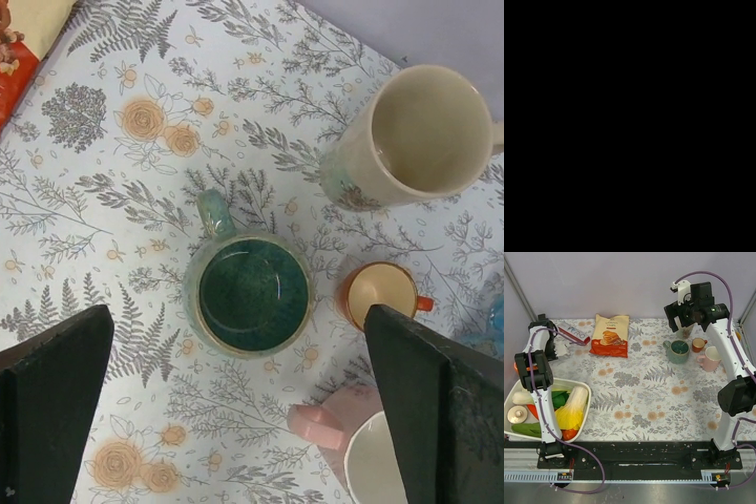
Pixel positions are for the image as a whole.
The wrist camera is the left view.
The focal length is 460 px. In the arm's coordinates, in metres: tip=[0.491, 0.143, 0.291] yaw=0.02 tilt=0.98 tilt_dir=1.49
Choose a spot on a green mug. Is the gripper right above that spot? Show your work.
Green mug: pixel (254, 295)
Where the gripper would land: (203, 305)
Offset right in the image ≈ 0.051 m
Offset up in the image ≈ 0.009 m
Image right, in the arm's axes = (cos(yaw), sin(yaw)) = (cos(0.02), sin(0.02)) = (1.000, 0.020)
Image up, in the arm's axes = (-sin(yaw), cos(yaw)) = (-0.020, 1.000)
Move = offset right · image right + offset up · image up = 0.051 · (1.000, 0.020) + 0.009 · (-0.020, 1.000) = (0.051, 0.010) m
New position = tip + move = (0.491, 0.143) + (0.051, 0.010) = (0.542, 0.153) m
Length of the move = √(0.051² + 0.010²) = 0.052 m
Lined up (within 0.02 m)? 0.052 ≥ 0.02, so no
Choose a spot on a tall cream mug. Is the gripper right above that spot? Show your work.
Tall cream mug: pixel (421, 130)
Where the gripper would land: (203, 305)
Offset right in the image ≈ 0.178 m
Offset up in the image ≈ 0.141 m
Image right, in the arm's axes = (cos(yaw), sin(yaw)) = (cos(0.02), sin(0.02)) = (1.000, 0.020)
Image up, in the arm's axes = (-sin(yaw), cos(yaw)) = (-0.020, 1.000)
Move = offset right · image right + offset up · image up = 0.178 · (1.000, 0.020) + 0.141 · (-0.020, 1.000) = (0.175, 0.145) m
New position = tip + move = (0.491, 0.143) + (0.175, 0.145) = (0.666, 0.288) m
Length of the move = √(0.175² + 0.145²) = 0.227 m
Lined up (within 0.02 m)? 0.227 ≥ 0.02, so no
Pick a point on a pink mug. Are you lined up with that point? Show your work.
Pink mug: pixel (363, 453)
Where the gripper would land: (203, 305)
Offset right in the image ≈ 0.114 m
Offset up in the image ≈ -0.105 m
Image right, in the arm's axes = (cos(yaw), sin(yaw)) = (cos(0.02), sin(0.02)) = (1.000, 0.020)
Image up, in the arm's axes = (-sin(yaw), cos(yaw)) = (-0.020, 1.000)
Move = offset right · image right + offset up · image up = 0.114 · (1.000, 0.020) + (-0.105) · (-0.020, 1.000) = (0.116, -0.103) m
New position = tip + move = (0.491, 0.143) + (0.116, -0.103) = (0.607, 0.040) m
Length of the move = √(0.116² + (-0.103)²) = 0.155 m
Lined up (within 0.02 m)? 0.155 ≥ 0.02, so no
